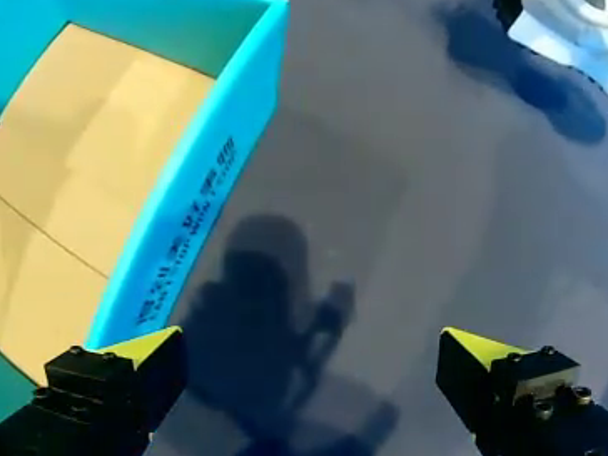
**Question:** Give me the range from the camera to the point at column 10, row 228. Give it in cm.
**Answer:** 26.7 cm

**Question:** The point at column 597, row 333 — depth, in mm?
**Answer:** 336 mm

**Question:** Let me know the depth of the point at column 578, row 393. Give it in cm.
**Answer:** 5.8 cm

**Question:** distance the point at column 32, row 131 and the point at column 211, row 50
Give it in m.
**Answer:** 0.216 m

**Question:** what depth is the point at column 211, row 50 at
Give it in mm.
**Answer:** 264 mm

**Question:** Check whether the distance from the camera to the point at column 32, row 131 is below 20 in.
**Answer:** yes

